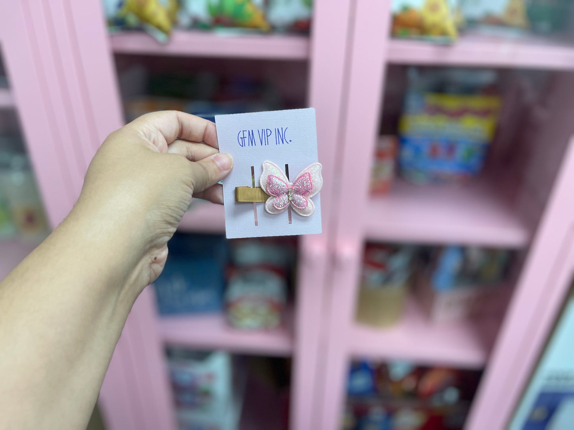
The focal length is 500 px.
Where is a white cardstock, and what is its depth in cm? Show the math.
Location: (260, 149)
Opposite edges: (263, 235), (270, 112)
Span in pixels = sqrt((270 - 263)^2 + (235 - 112)^2) = 123 px
Real span ≈ 8.0 cm
Depth = focal length * real span / span in pixels = 500 * 8.0 / 123 = 32.5 cm
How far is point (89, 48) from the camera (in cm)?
40.5
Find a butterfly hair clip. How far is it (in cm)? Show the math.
Location: (283, 190)
Opposite edges: (235, 193), (321, 186)
Span in pixels = sqrt((321 - 235)^2 + (193 - 186)^2) = 86 px
Real span ≈ 5.7 cm
Depth = focal length * real span / span in pixels = 500 * 5.7 / 86 = 33.1 cm
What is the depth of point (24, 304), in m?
0.259
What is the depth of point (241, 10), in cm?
40.7
